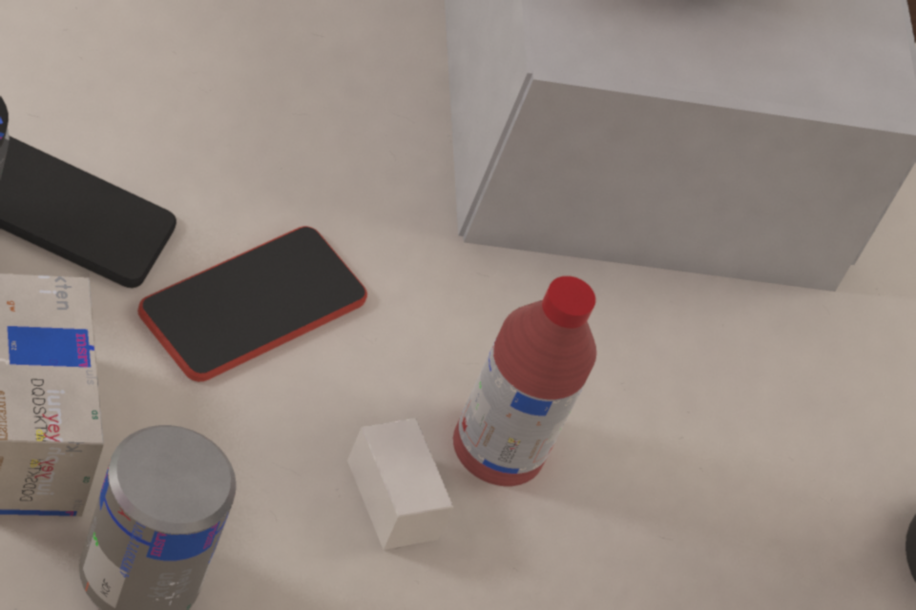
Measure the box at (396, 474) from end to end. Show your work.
Actual size ≈ 7.8 cm
Opposite edges: (376, 424), (423, 542)
Size in the image = √((423 − 376)² + (542 − 424)²) = 127 px
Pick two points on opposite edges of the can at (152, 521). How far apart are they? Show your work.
Actual size ≈ 7.3 cm
Opposite edges: (96, 504), (217, 541)
Size in the image = √((217 − 96)² + (541 − 504)²) = 127 px
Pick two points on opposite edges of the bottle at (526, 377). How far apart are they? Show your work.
Actual size ≈ 6.0 cm
Opposite edges: (487, 359), (575, 400)
Size in the image = √((575 − 487)² + (400 − 359)²) = 97 px
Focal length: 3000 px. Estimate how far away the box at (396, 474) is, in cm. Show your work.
Depth = focal length × actual size ÷ size in the image = 3000 × 7.8 ÷ 127 = 184.3 cm
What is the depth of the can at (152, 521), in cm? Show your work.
Depth = focal length × actual size ÷ size in the image = 3000 × 7.3 ÷ 127 = 172.4 cm
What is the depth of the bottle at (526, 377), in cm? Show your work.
Depth = focal length × actual size ÷ size in the image = 3000 × 6.0 ÷ 97 = 185.6 cm
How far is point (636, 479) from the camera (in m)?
1.936
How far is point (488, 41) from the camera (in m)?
2.007
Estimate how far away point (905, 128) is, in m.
1.953
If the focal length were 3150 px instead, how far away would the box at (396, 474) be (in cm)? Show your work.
Depth = focal length × actual size ÷ size in the image = 3150 × 7.8 ÷ 127 = 193.5 cm
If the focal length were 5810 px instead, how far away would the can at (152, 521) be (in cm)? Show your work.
Depth = focal length × actual size ÷ size in the image = 5810 × 7.3 ÷ 127 = 334.0 cm
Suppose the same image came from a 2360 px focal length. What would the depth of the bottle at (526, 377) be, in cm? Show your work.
Depth = focal length × actual size ÷ size in the image = 2360 × 6.0 ÷ 97 = 146.0 cm
